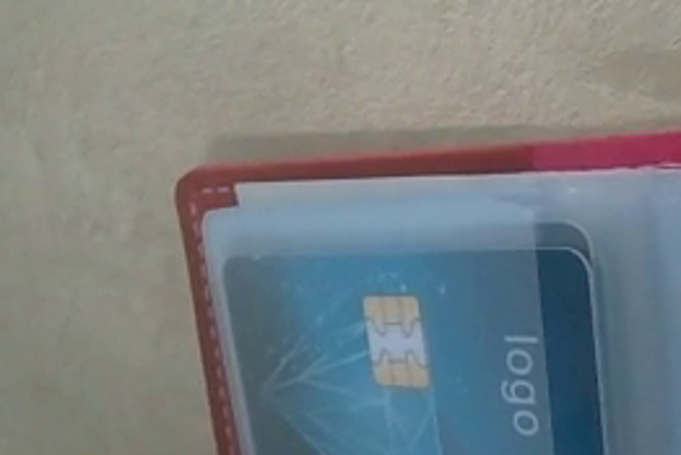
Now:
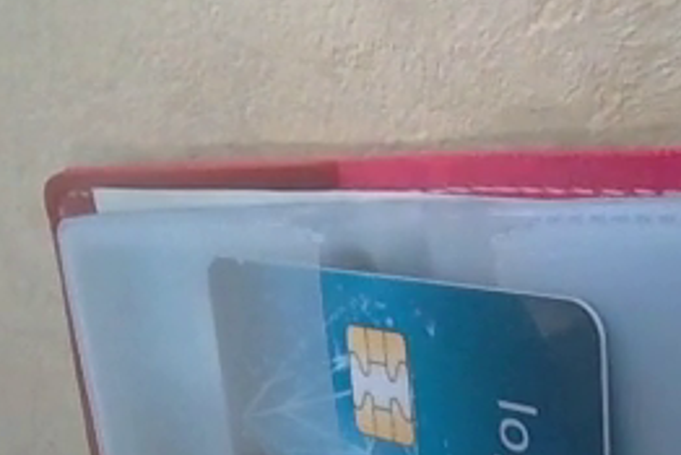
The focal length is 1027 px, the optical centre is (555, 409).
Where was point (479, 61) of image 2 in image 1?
[590, 12]
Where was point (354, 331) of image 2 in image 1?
moved
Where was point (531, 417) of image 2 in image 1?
moved
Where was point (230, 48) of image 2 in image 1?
out of view
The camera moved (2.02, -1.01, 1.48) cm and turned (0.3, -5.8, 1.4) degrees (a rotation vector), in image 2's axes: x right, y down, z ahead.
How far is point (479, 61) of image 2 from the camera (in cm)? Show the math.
In image 1: (590, 12)
Lens distortion: small
Without the rotation = (590, 12) rotated by (-0.3, 5.8, -1.4) degrees = (685, 13)
Shift in x = 685 - 479 = 206 px
Pixels from centre = 685 - 555 = 130 px
Depth = (focal length * move right - pixels from centre * move ahead) / shift = (1027 * 2.02 - 130 * 1.48) / 206 = (2074.54 - 192.4) / 206 = 1882.14 / 206 = 9.1 cm
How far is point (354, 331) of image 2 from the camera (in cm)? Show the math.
In image 1: it moved, so can't triangulate
Estimated depth ~ 9.6 cm
